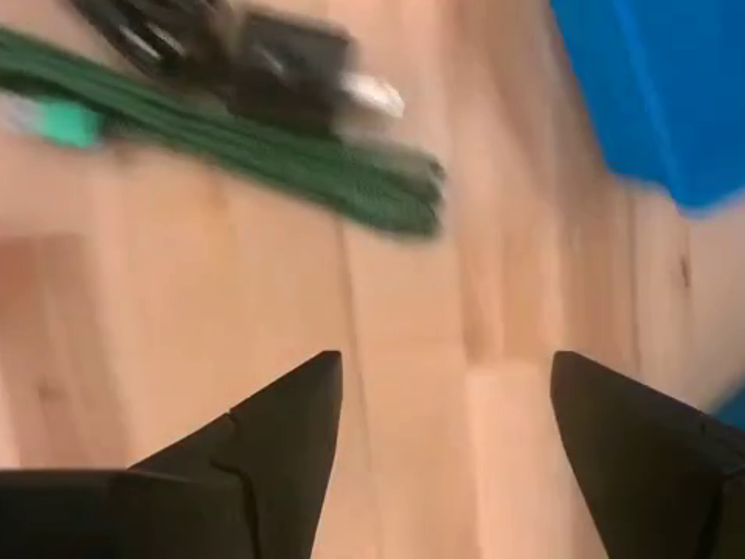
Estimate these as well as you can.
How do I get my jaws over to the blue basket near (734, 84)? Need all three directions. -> To touch the blue basket near (734, 84), the robot must shift its gripper 5.2in right, 2.4in up and 5.2in forward.
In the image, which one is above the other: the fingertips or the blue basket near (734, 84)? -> The blue basket near (734, 84) appears above the fingertips in the image.
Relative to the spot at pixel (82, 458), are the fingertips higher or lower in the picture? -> In the picture, the fingertips appear higher than the spot at pixel (82, 458).
